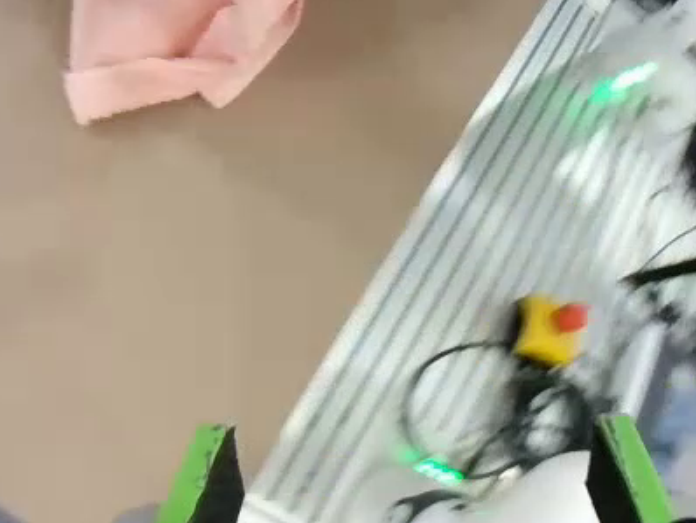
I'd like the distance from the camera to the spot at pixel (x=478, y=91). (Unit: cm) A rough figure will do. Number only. 72
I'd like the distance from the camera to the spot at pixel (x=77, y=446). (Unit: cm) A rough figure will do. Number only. 54
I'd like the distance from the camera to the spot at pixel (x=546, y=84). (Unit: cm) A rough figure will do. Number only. 93
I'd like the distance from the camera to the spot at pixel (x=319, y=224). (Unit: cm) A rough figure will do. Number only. 64
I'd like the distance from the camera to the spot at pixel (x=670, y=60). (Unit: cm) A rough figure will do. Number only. 85
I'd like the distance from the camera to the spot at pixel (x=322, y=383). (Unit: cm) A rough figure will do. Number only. 76
